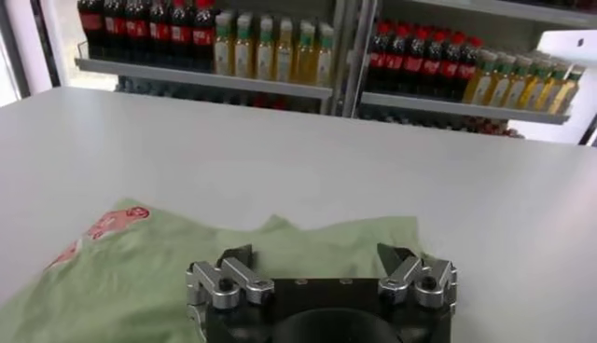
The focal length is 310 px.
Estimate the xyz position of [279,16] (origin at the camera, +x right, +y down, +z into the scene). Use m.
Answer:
(-0.076, -0.628, 1.202)

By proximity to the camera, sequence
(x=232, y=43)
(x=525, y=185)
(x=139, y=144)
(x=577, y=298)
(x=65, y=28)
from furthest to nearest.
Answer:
(x=65, y=28) → (x=232, y=43) → (x=525, y=185) → (x=139, y=144) → (x=577, y=298)

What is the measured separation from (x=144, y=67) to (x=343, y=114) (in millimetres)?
703

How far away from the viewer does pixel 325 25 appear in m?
1.111

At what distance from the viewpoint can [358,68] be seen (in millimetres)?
1015

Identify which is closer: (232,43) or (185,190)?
(185,190)

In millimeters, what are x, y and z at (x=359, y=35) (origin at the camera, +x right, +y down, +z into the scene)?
(191, -441, 961)

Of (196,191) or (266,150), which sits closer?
(196,191)

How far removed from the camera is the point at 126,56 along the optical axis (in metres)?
1.054

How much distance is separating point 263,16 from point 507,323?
1.175 metres

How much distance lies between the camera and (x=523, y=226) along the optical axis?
388mm

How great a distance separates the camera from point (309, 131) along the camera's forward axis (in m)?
0.553

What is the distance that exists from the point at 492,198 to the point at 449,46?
889 mm

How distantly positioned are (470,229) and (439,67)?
3.126 feet

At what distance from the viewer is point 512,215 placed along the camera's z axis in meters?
0.407

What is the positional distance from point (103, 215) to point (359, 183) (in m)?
0.303

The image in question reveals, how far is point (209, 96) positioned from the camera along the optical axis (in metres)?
1.329

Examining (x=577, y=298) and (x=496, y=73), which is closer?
(x=577, y=298)

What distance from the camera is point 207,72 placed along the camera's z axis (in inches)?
42.72

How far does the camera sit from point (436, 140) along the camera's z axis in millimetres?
605

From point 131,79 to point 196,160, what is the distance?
1184mm

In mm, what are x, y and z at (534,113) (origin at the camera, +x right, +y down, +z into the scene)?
(930, -250, 1204)

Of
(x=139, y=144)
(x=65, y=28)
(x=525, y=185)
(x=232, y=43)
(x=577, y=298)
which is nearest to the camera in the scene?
(x=577, y=298)
